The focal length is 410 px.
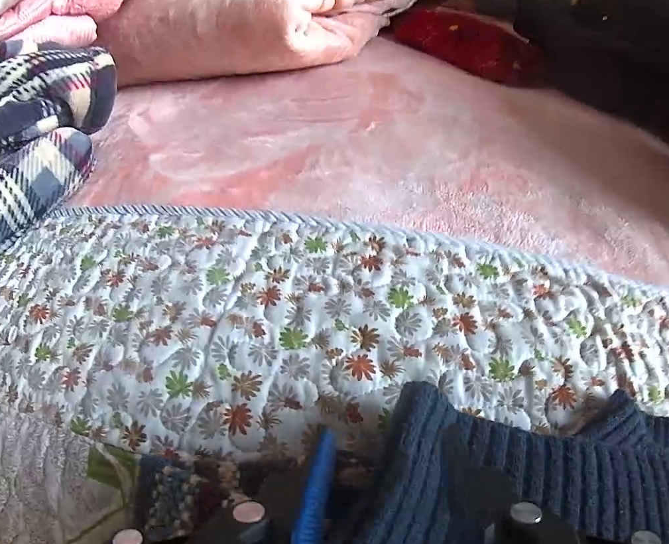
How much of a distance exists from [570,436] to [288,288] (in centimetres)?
15.7

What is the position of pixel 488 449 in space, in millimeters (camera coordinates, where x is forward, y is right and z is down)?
(139, 59, 68)

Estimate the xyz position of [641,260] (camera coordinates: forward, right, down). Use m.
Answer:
(0.252, 0.234, -0.019)

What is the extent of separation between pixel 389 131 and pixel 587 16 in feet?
1.60

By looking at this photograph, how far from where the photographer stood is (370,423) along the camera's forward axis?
16.5 cm

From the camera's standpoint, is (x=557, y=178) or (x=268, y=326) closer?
(x=268, y=326)

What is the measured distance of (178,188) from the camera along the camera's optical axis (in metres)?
0.29

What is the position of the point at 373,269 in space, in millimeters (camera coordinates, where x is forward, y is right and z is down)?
(227, 22, -2)

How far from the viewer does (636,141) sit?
0.39m

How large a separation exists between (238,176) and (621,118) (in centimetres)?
49.7

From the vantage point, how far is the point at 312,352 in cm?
18.9

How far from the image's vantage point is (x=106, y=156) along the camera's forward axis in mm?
338

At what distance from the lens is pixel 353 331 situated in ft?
0.65

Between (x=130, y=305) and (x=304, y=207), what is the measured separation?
0.418ft

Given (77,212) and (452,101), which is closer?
(77,212)

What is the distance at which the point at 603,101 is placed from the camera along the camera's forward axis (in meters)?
0.44

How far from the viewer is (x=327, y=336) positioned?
0.20m

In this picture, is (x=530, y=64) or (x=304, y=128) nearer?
(x=304, y=128)

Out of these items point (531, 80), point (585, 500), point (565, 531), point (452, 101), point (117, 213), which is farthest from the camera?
point (531, 80)

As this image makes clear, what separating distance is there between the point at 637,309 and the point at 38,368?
0.37m

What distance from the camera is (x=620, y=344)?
192 mm

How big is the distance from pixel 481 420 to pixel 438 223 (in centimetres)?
14.6

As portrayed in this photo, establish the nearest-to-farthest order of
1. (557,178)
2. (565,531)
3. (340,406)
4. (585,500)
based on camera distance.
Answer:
(565,531), (585,500), (340,406), (557,178)
